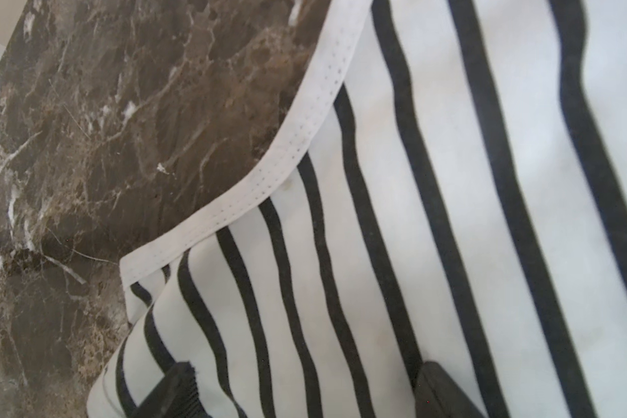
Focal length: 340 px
[request] is the gripper right of the striped cloth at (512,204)
(yes/no)
[reply] No.
[request] In the camera on the hand, the striped cloth is how much up or down from the gripper center line? Reply in plain English.
[reply] The up/down move of the end effector in its own frame that lines it up with the striped cloth is 48 millimeters up.
[request] how far ahead along the gripper direction is the striped cloth
Reply in plain English.
[reply] Along where the gripper points, the separation between its tips and the striped cloth is 8 millimeters.
